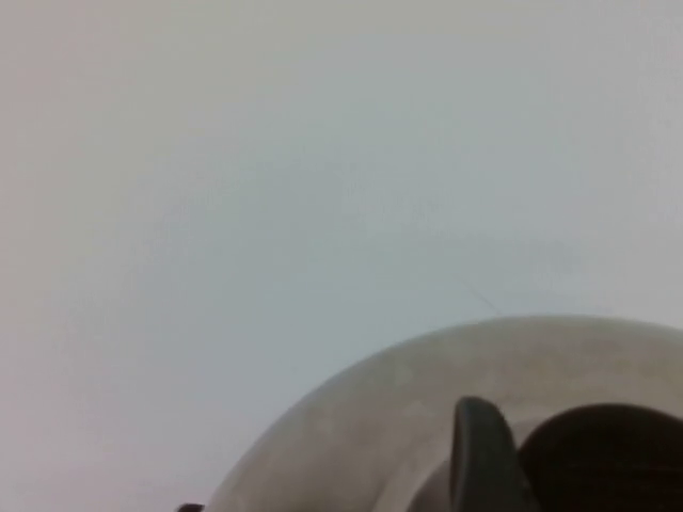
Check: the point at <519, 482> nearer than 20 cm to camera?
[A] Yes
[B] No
[A] Yes

